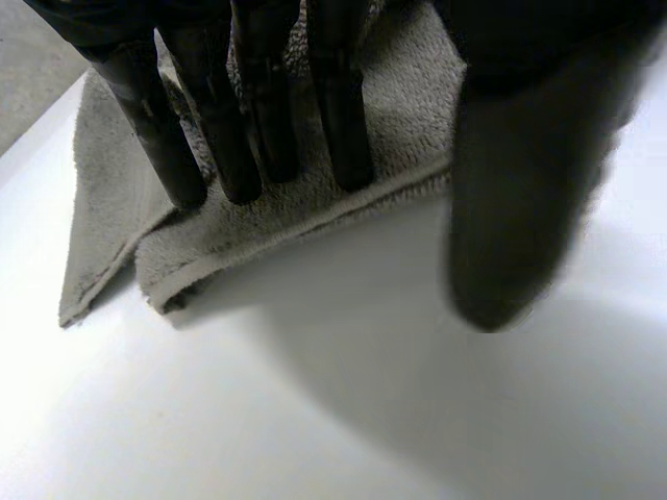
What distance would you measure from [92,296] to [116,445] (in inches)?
3.46

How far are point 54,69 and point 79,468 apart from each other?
60.6 cm

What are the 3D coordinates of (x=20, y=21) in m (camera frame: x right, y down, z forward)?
(-0.414, -0.307, 0.536)

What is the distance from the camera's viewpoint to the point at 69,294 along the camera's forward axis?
0.234 metres

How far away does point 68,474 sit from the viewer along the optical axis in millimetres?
175

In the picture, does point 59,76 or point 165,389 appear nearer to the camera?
point 165,389

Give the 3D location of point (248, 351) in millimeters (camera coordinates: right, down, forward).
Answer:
(-36, 41, 171)

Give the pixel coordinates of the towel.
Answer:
(406, 104)

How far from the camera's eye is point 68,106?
53.4 cm

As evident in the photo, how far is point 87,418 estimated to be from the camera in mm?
188

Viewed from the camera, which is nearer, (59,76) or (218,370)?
(218,370)

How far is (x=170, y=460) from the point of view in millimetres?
159

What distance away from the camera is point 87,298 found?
8.89 inches

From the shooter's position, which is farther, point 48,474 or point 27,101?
point 27,101

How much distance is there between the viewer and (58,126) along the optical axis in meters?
0.495

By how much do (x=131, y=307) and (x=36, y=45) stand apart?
21.71 inches

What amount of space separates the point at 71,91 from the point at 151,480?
1.982 ft

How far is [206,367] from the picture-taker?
17.5 centimetres
